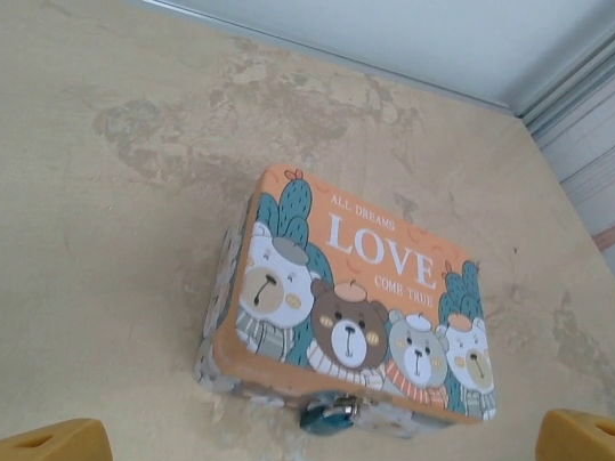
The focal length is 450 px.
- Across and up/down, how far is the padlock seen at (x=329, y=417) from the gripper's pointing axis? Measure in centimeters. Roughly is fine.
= 1 to the right, then 12 down
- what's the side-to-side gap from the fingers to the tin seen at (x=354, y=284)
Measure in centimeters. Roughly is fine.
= 2 to the right
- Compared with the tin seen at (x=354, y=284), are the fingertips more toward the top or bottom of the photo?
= Bottom
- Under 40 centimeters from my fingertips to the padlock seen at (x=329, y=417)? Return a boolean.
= True
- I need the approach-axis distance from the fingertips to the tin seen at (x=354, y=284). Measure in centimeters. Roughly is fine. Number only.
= 16
